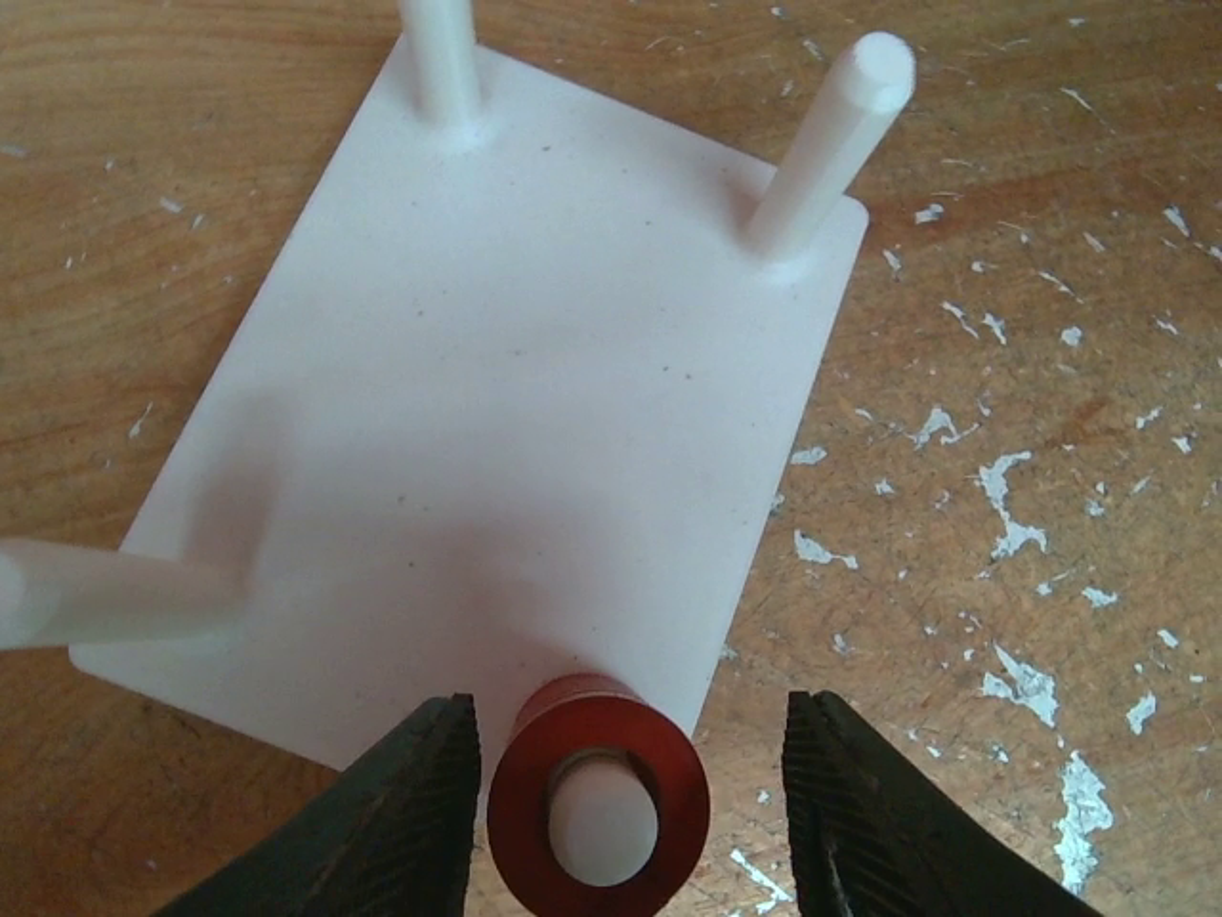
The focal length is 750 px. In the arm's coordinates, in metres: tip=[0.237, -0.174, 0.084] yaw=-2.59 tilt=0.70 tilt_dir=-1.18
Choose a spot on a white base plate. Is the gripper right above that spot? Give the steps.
White base plate: at (482, 449)
Where the gripper would land: (626, 727)
Error right in the picture ≈ -0.024 m
Error up in the picture ≈ 0.052 m
Picture right, in the arm's axes = (cos(yaw), sin(yaw)) = (cos(-2.59), sin(-2.59)) = (-0.852, -0.524)
Picture up, in the arm's axes = (-sin(yaw), cos(yaw)) = (0.524, -0.852)
Move = error right · picture right + error up · picture up = -0.024 · (-0.852, -0.524) + 0.052 · (0.524, -0.852) = (0.048, -0.032) m
Target = tip + move = (0.237, -0.174) + (0.048, -0.032) = (0.285, -0.206) m
Length of the move = √(0.048² + (-0.032)²) = 0.058 m
Lined up (within 0.02 m)? 0.058 ≥ 0.02, so no
